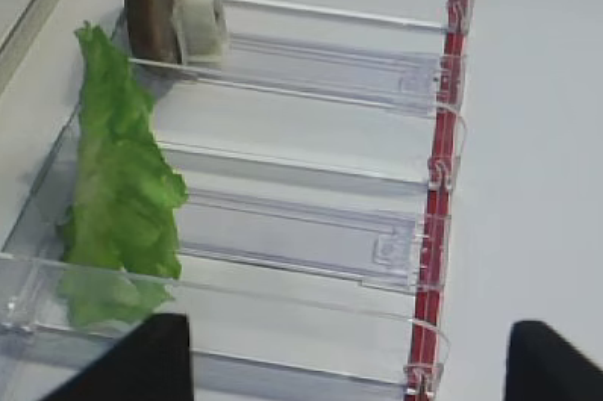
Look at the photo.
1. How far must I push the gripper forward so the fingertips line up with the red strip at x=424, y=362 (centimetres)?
15
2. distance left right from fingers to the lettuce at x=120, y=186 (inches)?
left by 3
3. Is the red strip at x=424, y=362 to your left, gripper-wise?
no
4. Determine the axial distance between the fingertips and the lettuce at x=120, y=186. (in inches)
6
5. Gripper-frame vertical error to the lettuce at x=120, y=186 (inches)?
down by 1
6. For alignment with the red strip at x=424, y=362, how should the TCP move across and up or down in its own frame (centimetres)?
right by 3, then down by 11
